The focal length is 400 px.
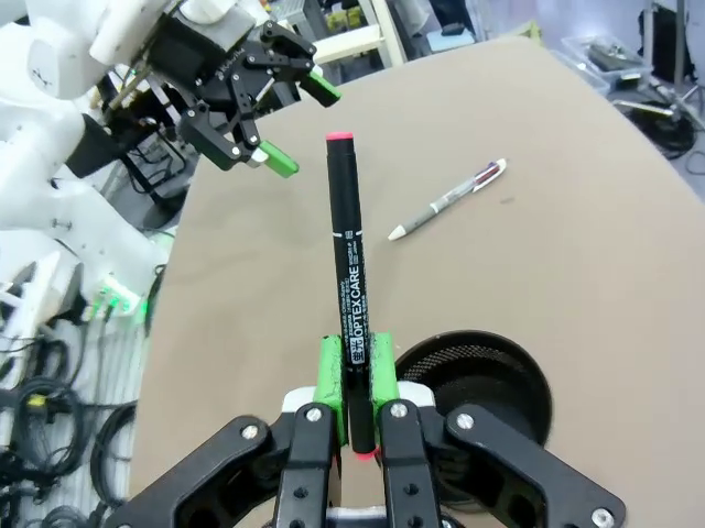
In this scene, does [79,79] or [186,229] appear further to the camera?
[186,229]

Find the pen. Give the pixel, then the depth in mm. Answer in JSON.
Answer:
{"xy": [347, 253], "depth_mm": 123}

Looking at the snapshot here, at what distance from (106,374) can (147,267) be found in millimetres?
208

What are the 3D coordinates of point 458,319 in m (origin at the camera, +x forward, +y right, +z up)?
(0.295, 0.079, -0.034)

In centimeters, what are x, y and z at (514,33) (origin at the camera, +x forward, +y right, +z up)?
(159.3, 78.6, 118.3)

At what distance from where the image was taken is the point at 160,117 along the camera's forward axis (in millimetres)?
2152

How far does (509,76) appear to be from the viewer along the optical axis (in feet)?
1.535

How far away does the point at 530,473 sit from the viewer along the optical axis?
0.073 metres

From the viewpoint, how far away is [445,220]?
35.8 cm

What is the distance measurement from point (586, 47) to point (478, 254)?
2.115 meters

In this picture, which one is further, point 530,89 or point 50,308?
point 50,308

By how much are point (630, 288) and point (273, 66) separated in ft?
1.130

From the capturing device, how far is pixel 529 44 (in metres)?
0.506

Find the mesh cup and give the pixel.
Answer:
(490, 369)

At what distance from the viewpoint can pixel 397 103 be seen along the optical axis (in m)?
0.510

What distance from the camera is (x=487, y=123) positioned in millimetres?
422

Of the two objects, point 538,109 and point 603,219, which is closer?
point 603,219

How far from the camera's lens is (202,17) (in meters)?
0.223

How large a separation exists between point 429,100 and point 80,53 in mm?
415
